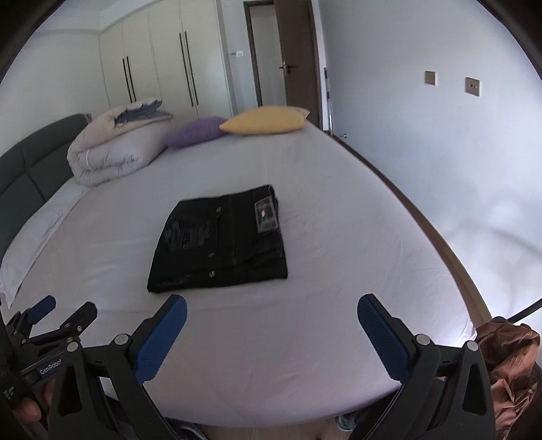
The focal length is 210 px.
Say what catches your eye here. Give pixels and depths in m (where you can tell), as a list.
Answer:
- brown cloth [508,358]
- open door [294,64]: 1.984 m
- pants [220,244]: 0.385 m
- wardrobe doors [159,68]
- label [266,215]: 0.408 m

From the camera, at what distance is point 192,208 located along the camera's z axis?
468 millimetres

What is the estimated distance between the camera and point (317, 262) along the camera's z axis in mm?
352

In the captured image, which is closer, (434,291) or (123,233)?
(434,291)

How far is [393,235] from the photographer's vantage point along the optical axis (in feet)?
1.21

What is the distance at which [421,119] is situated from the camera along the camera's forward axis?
108.1 centimetres

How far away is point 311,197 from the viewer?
498 mm

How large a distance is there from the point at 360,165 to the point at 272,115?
58.0 cm

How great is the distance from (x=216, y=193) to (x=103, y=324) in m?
0.45

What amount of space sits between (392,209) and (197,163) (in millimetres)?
738

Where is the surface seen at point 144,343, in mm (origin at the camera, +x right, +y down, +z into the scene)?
(-51, 44, 65)

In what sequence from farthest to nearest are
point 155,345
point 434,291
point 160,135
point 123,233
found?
point 160,135
point 123,233
point 434,291
point 155,345

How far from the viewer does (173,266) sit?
34.7 centimetres

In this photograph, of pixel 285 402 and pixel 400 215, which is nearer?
pixel 285 402

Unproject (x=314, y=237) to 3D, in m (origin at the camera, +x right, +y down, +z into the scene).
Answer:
(0.081, 0.005, 0.399)

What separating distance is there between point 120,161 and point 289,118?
0.92 m

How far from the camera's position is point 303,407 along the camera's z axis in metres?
0.19

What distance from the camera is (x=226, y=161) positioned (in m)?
0.77
